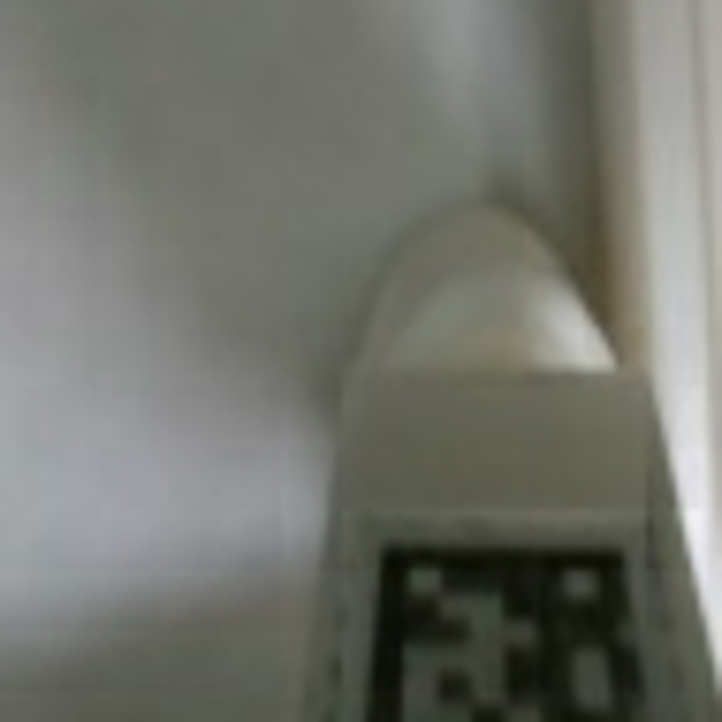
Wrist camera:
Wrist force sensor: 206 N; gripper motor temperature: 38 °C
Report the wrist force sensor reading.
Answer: The wrist force sensor reads 206 N.
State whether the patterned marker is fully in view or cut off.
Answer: Cut off by the bottom edge
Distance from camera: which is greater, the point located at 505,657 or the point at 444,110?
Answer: The point at 444,110
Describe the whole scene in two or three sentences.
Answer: A pale, tapered piece with a rounded top rises from the lower right, carrying a black-and-white square-patterned marker that is cut off by the bottom edge. Behind it is a smooth, blurry grey surface with soft light and dark patches. A pale vertical strip runs along the right side.
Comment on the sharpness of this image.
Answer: Blurry and low resolution
